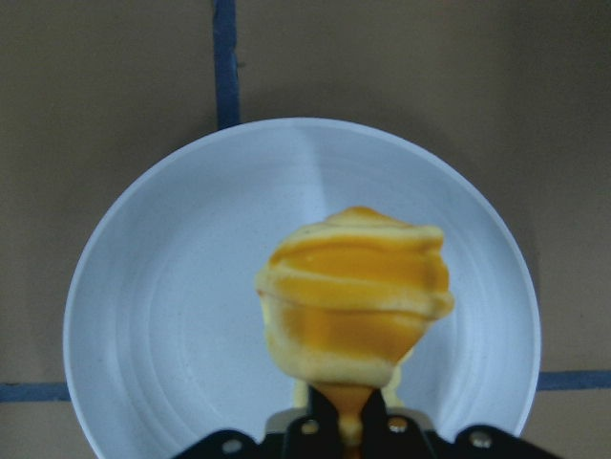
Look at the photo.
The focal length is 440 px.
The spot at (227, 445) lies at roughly 4 in from the camera.
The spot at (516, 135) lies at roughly 8 in from the camera.
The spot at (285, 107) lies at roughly 8 in from the camera.
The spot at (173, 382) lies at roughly 8 in from the camera.
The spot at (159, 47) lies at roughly 7 in from the camera.
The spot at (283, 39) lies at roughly 7 in from the camera.
